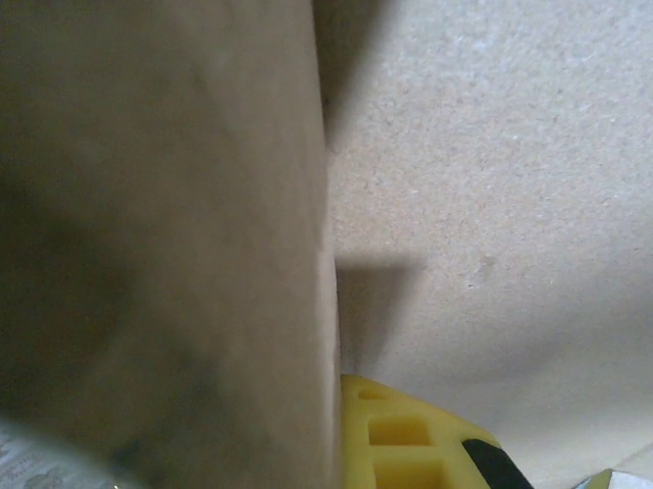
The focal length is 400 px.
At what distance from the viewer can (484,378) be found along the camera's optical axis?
152 mm

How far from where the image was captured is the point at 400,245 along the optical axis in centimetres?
9.7

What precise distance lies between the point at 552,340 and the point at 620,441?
0.145 meters

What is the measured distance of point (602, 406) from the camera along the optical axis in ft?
0.606

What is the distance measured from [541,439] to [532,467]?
4.6 centimetres

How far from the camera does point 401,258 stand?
10.1 cm

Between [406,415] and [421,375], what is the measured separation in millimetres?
72

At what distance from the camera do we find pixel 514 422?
0.615 ft

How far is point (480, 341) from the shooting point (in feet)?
0.435

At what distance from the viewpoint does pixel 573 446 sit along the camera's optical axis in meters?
0.222

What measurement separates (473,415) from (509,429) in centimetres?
3.4

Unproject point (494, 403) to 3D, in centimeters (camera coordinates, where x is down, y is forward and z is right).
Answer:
(6.9, 16.9, 7.1)

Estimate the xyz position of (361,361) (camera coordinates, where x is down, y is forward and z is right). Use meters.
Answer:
(0.039, 0.134, 0.011)

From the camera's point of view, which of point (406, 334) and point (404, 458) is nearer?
point (404, 458)

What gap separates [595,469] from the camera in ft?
0.840

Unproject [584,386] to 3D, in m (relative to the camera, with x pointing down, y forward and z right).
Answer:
(0.060, 0.167, 0.108)

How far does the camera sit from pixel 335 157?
0.262 feet
